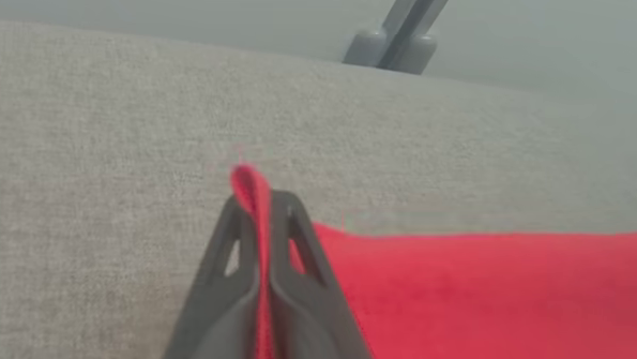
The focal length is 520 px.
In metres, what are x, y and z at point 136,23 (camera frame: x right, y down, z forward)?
(-0.177, -0.152, 0.495)

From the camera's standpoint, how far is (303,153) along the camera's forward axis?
0.216 meters

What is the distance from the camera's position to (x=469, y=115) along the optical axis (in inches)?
11.96

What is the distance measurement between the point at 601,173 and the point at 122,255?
27.5 cm

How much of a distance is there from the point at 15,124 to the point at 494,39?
0.630 metres

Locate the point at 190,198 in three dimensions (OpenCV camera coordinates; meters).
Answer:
(-0.043, 0.007, 0.174)

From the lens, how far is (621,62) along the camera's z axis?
2.580 feet

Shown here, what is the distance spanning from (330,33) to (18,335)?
0.515 metres

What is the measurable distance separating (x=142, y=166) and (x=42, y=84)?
55mm

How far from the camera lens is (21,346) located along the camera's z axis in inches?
4.71

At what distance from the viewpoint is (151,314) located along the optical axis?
13.9cm

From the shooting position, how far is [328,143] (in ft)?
0.753

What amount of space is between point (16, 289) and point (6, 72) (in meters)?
0.097

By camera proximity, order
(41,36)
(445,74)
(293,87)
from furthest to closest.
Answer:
1. (445,74)
2. (293,87)
3. (41,36)

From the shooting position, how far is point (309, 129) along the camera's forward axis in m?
0.232

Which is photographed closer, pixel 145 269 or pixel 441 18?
pixel 145 269

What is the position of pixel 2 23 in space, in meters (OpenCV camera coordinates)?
(-0.132, -0.066, 0.207)

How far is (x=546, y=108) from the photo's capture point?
0.355 m

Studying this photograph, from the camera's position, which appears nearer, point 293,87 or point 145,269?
point 145,269

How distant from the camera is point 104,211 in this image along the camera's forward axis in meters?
0.156

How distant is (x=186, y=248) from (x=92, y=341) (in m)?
0.040

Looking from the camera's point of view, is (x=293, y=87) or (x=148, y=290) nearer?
(x=148, y=290)

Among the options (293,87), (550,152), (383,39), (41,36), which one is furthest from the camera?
(383,39)
